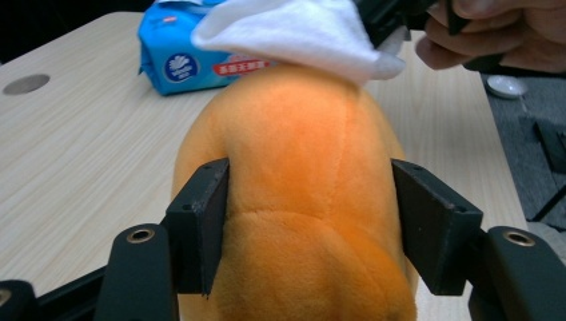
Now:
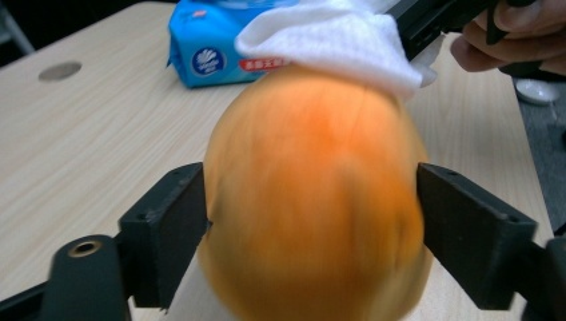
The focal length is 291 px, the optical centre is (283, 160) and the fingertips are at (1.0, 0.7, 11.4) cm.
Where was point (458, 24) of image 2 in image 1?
[419, 12]
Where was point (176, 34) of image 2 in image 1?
[147, 41]
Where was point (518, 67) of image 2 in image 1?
[481, 62]
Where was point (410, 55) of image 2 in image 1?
[374, 40]
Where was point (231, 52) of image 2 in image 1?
[203, 57]
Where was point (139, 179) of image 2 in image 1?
[114, 189]
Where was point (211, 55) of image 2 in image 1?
[184, 61]
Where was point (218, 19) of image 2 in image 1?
[188, 24]
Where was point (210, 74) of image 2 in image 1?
[183, 80]
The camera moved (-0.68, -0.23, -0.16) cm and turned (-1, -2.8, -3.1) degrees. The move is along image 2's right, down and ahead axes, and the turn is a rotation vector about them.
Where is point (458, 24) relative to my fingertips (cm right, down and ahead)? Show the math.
In image 1: (419, 12)
Lens distortion: small, but the parallax is too slight for a reliable depth
Estimated depth ≈ 12.1 cm
Right of the camera = (x - centre x) · depth / focal length = (458 - 283) · 12.1 / 291 = 7.3 cm
Down from the camera = (y - centre y) · depth / focal length = (24 - 160) · 12.1 / 291 = -5.7 cm
Offset = (right, down, depth) - fingertips = (7.3, -5.7, 12.1) - (1.0, 0.7, 11.4) = (6.3, -6.4, 0.7) cm
Would closing now pinch that exact spot? no
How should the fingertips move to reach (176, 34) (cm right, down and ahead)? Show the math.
In image 1: (147, 41)
Lens distortion: small
With the camera's turn undone = (147, 41) rotated by (1, 2.8, 3.1) degrees = (170, 31)
Parallax in x = 170 - 176 = -6 px, too small to triangulate
Estimated depth ≈ 28.1 cm
Right of the camera = (x - centre x) · depth / focal length = (176 - 283) · 28.1 / 291 = -10.3 cm
Down from the camera = (y - centre y) · depth / focal length = (34 - 160) · 28.1 / 291 = -12.2 cm
Offset = (right, down, depth) - fingertips = (-10.3, -12.2, 28.1) - (1.0, 0.7, 11.4) = (-11.3, -12.9, 16.7) cm
Would closing now pinch that exact spot? no
